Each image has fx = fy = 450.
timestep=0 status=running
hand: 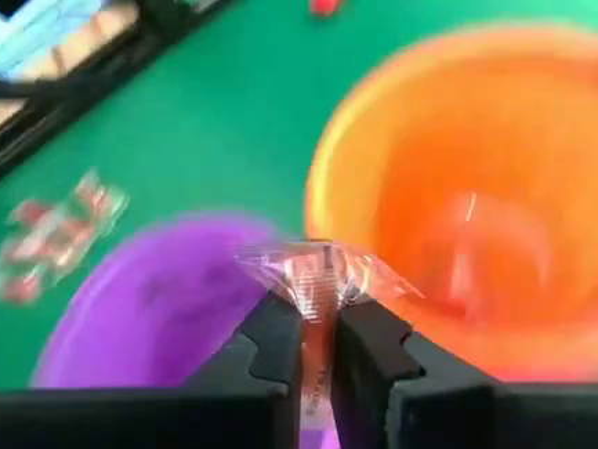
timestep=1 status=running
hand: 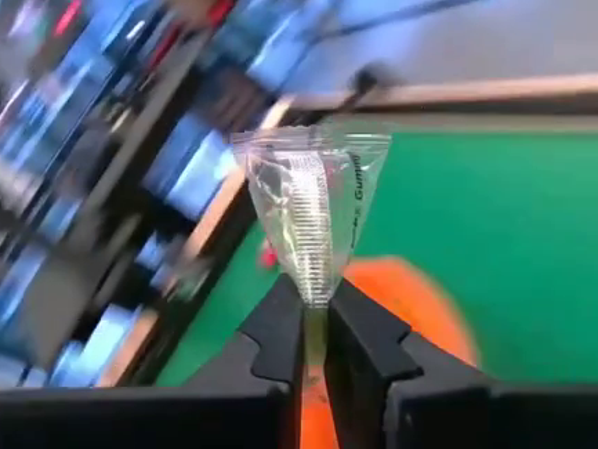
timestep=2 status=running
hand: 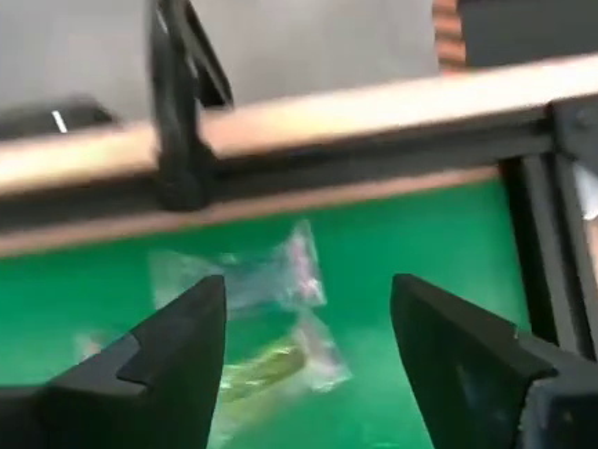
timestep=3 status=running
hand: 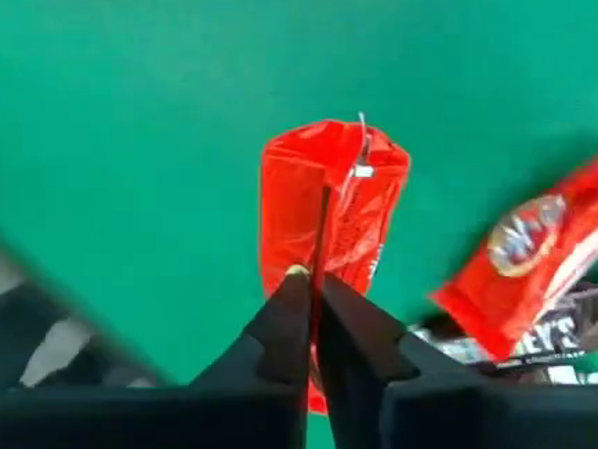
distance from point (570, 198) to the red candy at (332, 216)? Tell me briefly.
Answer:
From point (570, 198) to the red candy at (332, 216) it is 10.1 cm.
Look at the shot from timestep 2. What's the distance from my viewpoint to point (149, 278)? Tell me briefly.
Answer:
From where the picture was taken, point (149, 278) is about 20.7 cm away.
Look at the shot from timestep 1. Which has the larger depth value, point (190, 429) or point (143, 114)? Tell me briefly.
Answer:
Between point (190, 429) and point (143, 114), the more distant from the lens is point (143, 114).
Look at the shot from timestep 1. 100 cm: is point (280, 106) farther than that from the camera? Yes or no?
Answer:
No
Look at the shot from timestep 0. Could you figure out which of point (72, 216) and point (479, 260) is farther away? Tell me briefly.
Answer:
Seen from the camera, of point (72, 216) and point (479, 260) the further one is point (72, 216).
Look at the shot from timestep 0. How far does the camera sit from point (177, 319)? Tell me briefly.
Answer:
Point (177, 319) appears at a camera distance of 31.7 cm.
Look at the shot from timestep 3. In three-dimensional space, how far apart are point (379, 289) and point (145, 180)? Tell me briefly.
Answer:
Point (145, 180) lies at a distance from point (379, 289) of about 11.9 cm.
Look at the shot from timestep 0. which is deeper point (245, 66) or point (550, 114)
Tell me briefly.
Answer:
As for point (245, 66) and point (550, 114), the farther away is point (245, 66).
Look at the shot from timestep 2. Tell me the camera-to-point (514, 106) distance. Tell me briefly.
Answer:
Looking through the camera, point (514, 106) is about 19.8 cm away.
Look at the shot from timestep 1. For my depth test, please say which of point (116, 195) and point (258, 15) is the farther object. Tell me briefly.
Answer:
Between point (116, 195) and point (258, 15), the object deeper in the scene is point (258, 15).
